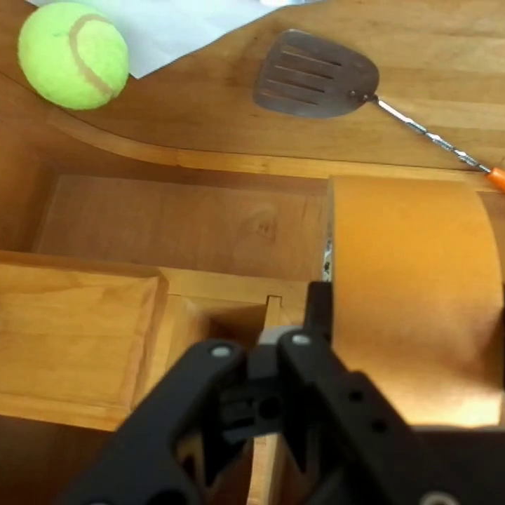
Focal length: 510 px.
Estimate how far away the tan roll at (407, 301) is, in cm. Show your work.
True size ≈ 4.8 cm
Endpoints: (334, 301), (502, 301)
Size in the image = 502 − 334 = 168 px
Distance from the camera = focal length × true size ÷ size in the image = 510 × 4.8 ÷ 168 = 14.6 cm
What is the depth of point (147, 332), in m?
0.310
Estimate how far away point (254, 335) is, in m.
0.437
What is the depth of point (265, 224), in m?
0.495
